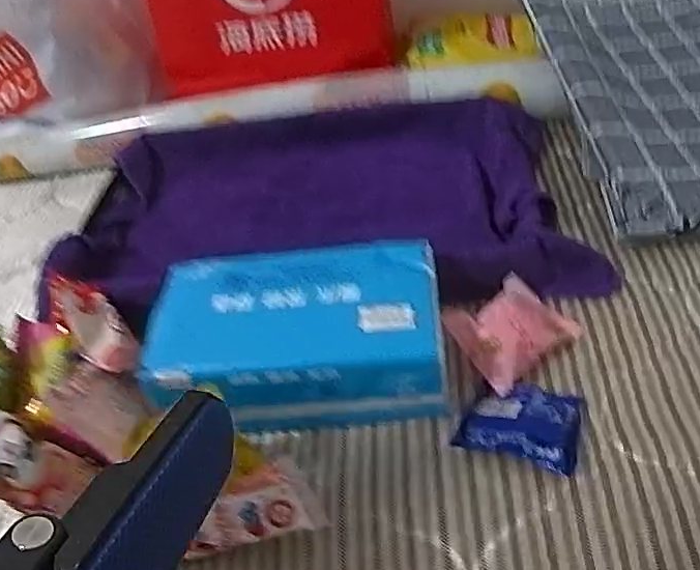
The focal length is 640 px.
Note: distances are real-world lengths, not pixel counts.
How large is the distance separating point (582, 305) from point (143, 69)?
1.620ft

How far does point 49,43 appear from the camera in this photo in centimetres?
53.2

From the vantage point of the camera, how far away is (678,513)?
0.845ft

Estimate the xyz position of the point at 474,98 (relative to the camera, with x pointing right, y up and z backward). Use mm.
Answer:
(102, 155, -509)

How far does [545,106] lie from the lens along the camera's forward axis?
50.9 centimetres

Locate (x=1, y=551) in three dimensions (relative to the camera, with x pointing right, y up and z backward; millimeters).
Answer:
(-50, -37, -74)

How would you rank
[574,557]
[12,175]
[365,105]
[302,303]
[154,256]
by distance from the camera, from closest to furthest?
[574,557], [302,303], [154,256], [365,105], [12,175]

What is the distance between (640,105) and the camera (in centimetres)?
44.0

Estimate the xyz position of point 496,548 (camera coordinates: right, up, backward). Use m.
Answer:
(0.061, -0.122, -0.270)

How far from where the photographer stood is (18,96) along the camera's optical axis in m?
0.57

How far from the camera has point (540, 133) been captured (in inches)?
19.61

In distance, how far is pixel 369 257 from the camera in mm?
346

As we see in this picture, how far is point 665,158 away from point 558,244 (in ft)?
0.39

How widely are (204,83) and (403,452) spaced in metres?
0.43

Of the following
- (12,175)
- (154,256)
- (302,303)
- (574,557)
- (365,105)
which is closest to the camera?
(574,557)

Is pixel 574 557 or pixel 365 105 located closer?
pixel 574 557

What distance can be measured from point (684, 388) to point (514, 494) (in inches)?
4.51

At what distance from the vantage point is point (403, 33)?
634 millimetres

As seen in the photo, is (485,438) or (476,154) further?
(476,154)

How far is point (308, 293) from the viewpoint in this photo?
331mm

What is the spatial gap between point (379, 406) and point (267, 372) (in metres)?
0.06

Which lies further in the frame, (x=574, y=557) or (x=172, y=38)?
(x=172, y=38)

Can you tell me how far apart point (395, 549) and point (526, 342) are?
0.13 meters
